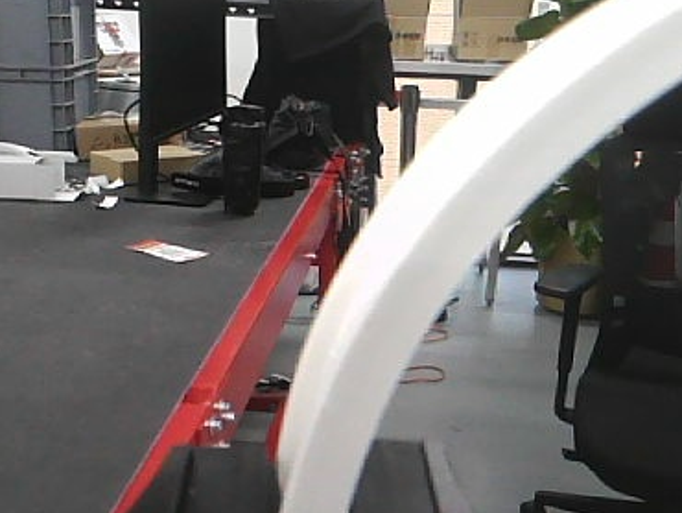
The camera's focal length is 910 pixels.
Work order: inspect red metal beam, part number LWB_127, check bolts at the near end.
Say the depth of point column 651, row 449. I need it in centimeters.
Somewhere near 170 centimeters.
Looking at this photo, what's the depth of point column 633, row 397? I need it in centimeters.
About 192 centimeters.
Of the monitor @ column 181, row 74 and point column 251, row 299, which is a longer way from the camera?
The monitor @ column 181, row 74 is the farther one.
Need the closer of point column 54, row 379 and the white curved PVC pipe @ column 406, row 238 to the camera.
the white curved PVC pipe @ column 406, row 238
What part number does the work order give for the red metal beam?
The part number given is LWB_127.
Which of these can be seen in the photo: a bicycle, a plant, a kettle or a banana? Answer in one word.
Plant
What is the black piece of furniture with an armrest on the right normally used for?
Sitting on
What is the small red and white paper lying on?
It is lying on the dark tabletop.
